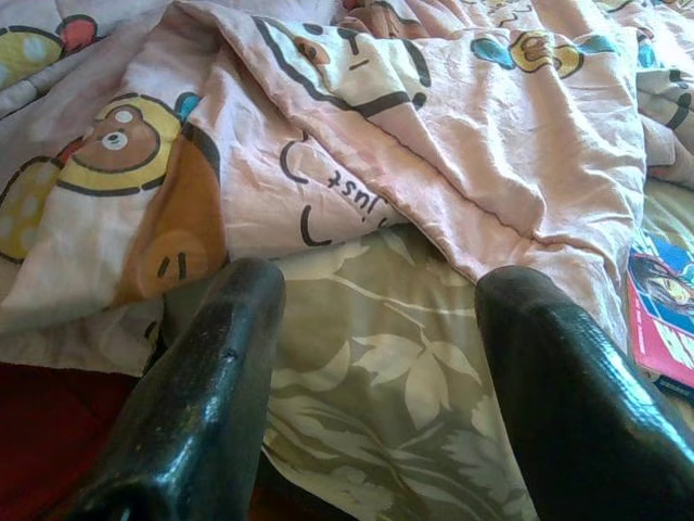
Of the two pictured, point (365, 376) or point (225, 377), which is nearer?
point (225, 377)

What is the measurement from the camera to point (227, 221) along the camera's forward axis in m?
0.267

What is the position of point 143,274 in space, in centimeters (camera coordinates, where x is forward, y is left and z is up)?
(25.5, 11.6, -0.7)

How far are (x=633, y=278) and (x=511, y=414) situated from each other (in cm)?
32.0

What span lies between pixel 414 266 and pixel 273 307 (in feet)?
0.738

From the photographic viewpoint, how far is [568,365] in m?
0.064

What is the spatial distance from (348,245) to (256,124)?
104 mm

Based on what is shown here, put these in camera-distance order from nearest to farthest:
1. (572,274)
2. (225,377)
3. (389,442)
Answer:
(225,377) < (572,274) < (389,442)

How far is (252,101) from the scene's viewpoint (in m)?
0.308

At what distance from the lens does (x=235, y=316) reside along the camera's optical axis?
7.1cm

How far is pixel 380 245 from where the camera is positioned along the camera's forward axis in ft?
1.008

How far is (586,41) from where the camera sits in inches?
16.70

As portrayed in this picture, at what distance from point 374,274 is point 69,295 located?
18.3 centimetres

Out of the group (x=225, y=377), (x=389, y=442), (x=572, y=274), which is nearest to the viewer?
(x=225, y=377)

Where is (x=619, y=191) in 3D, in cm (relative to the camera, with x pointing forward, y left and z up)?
(31.2, -20.2, 5.1)

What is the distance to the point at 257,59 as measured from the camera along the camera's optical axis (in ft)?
1.032

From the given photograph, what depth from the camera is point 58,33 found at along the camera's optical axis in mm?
312

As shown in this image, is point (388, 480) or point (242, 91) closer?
point (242, 91)

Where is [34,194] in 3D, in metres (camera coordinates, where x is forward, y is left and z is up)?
(0.262, 0.184, 0.040)

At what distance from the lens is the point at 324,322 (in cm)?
29.4

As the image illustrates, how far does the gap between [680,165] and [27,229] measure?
566mm

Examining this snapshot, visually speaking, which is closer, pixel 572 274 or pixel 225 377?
pixel 225 377

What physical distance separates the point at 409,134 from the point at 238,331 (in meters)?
0.288
